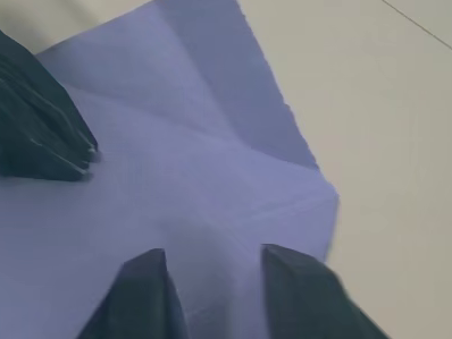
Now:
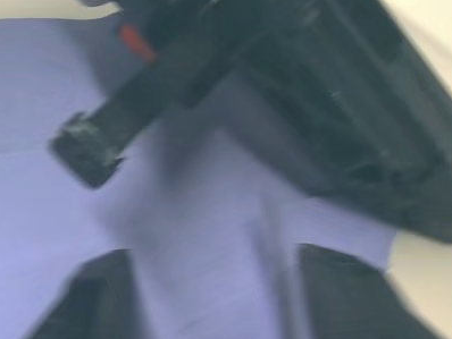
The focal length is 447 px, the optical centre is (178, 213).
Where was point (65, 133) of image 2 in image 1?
moved
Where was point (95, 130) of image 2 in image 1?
moved
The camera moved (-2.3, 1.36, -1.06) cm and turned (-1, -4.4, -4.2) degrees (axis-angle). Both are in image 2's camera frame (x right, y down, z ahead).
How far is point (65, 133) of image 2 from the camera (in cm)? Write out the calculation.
Same point in image 1: it moved, so can't triangulate
Estimated depth ≈ 8.7 cm
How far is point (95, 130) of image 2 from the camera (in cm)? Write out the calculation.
Same point in image 1: it moved, so can't triangulate
Estimated depth ≈ 8.8 cm
